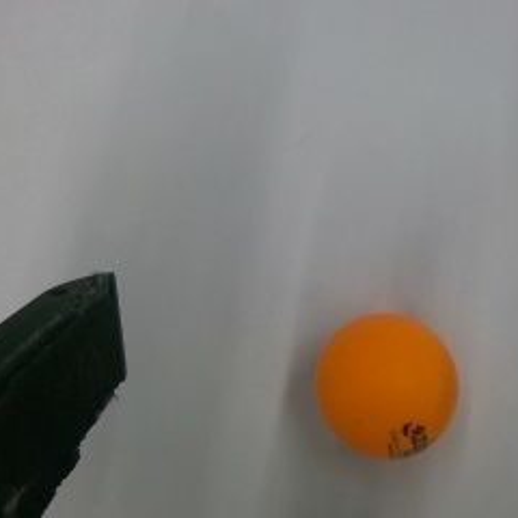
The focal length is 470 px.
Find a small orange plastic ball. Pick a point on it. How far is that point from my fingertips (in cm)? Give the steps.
Where the fingertips would meet: pixel (348, 290), depth ≈ 11.4 cm
Small orange plastic ball: pixel (385, 385), depth ≈ 11.9 cm
Ahead = object depth − fingertip depth = 11.9 − 11.4 = 0.5 cm
Right of the fingertips ≈ 1.0 cm
Down from the fingertips ≈ 2.4 cm
Straight-line distance = √(ahead² + right² + down²) = √(0.5² + 1.0² + 2.4²) = 2.6 cm
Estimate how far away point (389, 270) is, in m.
0.162
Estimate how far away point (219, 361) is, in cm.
16.5
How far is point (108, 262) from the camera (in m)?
0.178
